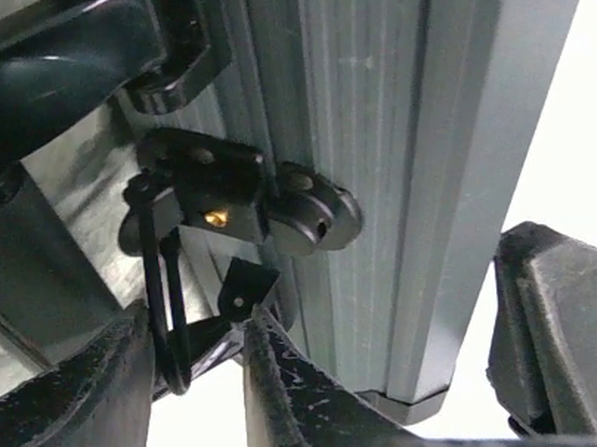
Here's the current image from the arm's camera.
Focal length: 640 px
Compute the depth of point (x=287, y=416) in camera coordinates.
[A] 14.9 cm [B] 8.2 cm [C] 27.0 cm
[B] 8.2 cm
Compute the depth of point (x=296, y=403) in camera coordinates.
[A] 5.2 cm [B] 8.8 cm
[B] 8.8 cm
Compute the depth of point (x=469, y=300) in camera coordinates.
[A] 10.8 cm [B] 54.2 cm [C] 31.6 cm [D] 18.5 cm
[D] 18.5 cm
Compute the depth of point (x=40, y=419) in camera coordinates.
[A] 7.6 cm [B] 12.8 cm [C] 21.5 cm
[A] 7.6 cm
